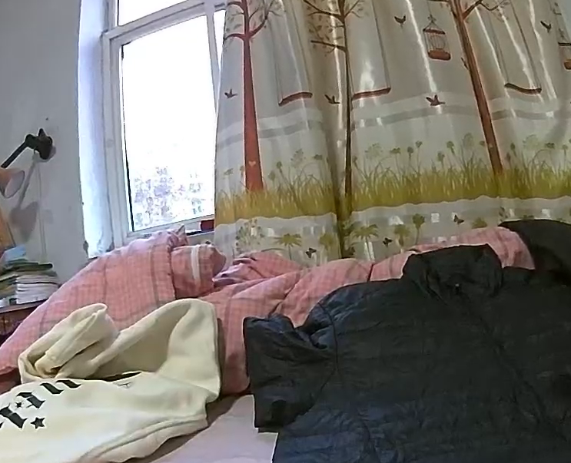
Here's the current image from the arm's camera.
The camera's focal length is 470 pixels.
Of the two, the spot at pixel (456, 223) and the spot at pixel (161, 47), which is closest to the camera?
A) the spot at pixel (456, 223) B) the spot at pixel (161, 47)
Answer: A) the spot at pixel (456, 223)
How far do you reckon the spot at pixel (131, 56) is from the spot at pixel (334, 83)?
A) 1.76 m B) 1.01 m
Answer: B) 1.01 m
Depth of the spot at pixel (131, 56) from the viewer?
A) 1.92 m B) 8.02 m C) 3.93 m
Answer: A) 1.92 m
